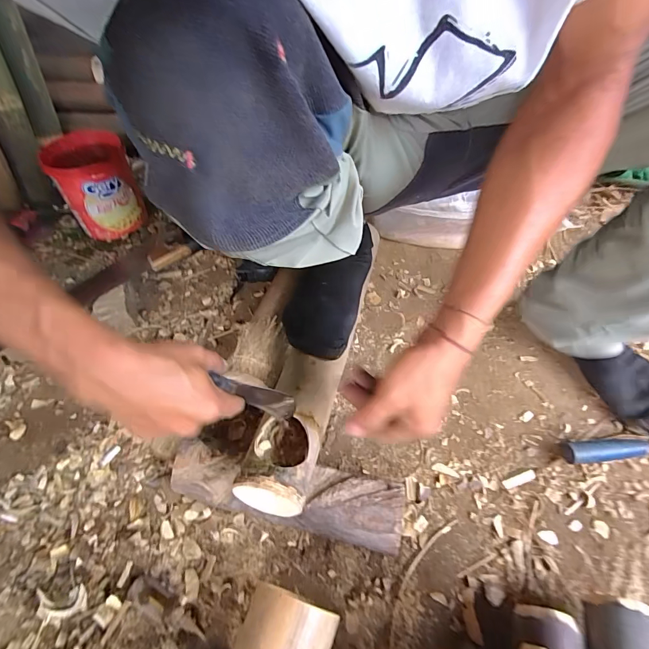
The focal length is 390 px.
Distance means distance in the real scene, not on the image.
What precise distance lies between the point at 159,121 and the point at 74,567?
1.602 feet

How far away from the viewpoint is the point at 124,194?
0.74 m

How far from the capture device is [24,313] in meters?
0.27

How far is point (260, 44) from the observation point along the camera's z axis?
171 mm

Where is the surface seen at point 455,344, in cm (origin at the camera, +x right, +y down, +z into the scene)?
(10.4, 1.6, 30.7)

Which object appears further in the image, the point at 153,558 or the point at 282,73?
the point at 153,558

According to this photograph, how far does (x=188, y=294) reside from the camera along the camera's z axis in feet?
2.27

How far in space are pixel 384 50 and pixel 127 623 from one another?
55.0cm

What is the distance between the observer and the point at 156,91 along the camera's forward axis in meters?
0.18

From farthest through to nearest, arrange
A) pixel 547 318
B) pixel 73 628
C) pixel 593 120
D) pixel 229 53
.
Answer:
pixel 547 318 > pixel 73 628 > pixel 593 120 > pixel 229 53

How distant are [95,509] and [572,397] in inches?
25.24

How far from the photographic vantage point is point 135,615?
399 millimetres

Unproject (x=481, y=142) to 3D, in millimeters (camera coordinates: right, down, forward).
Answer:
(166, -192, 409)

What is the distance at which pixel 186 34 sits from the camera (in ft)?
0.56

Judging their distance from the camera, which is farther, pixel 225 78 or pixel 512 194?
pixel 512 194

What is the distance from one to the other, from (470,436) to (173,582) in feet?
1.29

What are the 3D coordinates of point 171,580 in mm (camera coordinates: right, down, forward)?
(-168, 282, 424)

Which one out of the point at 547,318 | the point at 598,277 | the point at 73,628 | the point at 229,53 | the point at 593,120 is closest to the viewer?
the point at 229,53

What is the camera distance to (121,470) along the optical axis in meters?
0.50

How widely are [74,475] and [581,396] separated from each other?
0.69m

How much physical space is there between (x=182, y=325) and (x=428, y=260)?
45.3 cm

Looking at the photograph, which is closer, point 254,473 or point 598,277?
point 254,473

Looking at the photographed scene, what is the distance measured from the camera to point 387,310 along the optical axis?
0.65 metres
